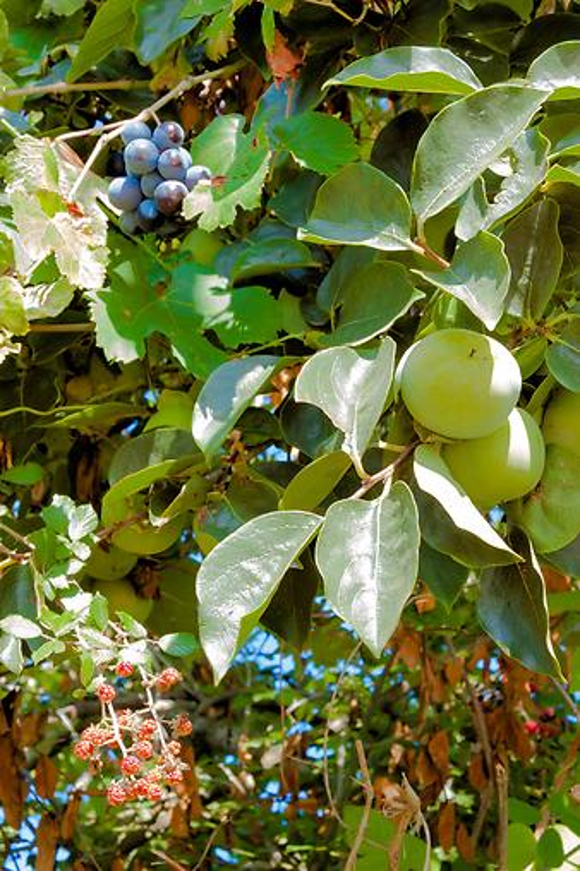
How far is the berry cluster near 136,741 away from the green fruit near 460,383? roughly 29.8 centimeters
How far is the purple grape cluster near 153,175 away from the large glossy leaf near 371,561? roughly 42.7 centimeters
How far is the green leaf near 246,580 away from the thin twig near 383,472? roughly 10.5 centimeters
How far is the point at 55,30 away from the point at 555,499? roughly 64.0 centimeters
